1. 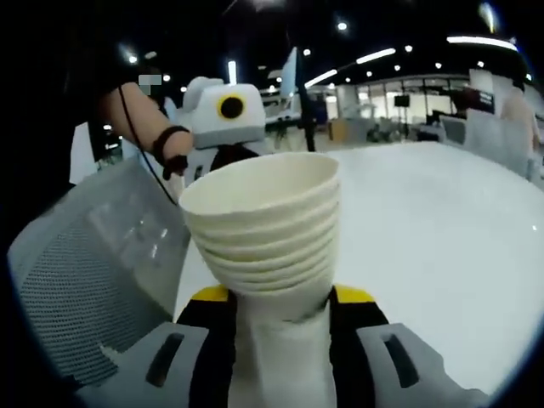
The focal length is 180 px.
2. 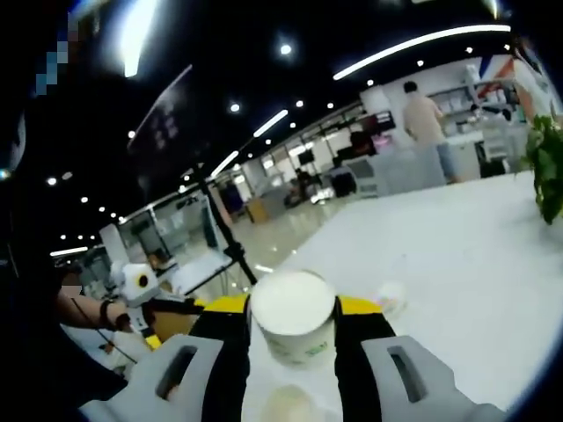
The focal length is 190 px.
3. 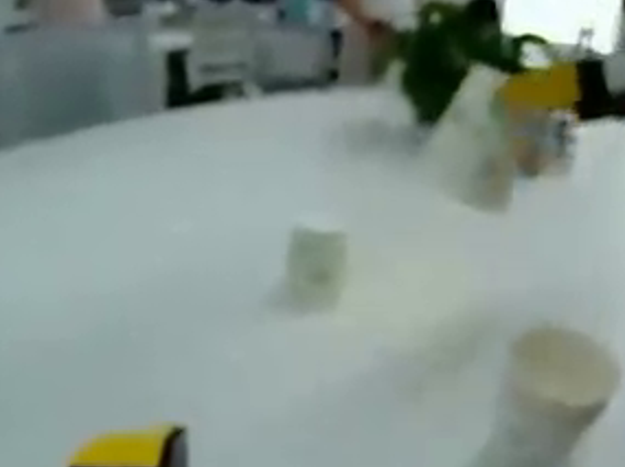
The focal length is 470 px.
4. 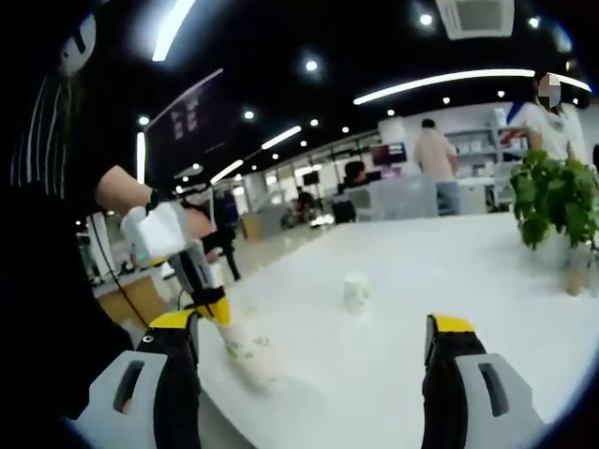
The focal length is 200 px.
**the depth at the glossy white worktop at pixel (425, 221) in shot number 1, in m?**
0.2 m

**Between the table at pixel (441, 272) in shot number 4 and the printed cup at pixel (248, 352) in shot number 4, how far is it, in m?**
0.5 m

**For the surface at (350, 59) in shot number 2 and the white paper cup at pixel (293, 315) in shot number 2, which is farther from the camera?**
the surface at (350, 59) in shot number 2

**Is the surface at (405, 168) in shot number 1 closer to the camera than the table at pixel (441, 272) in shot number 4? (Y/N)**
Y

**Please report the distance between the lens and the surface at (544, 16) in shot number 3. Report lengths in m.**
4.5 m

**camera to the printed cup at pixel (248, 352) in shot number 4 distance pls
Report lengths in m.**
0.2 m

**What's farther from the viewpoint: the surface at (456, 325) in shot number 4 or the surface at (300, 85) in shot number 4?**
the surface at (300, 85) in shot number 4

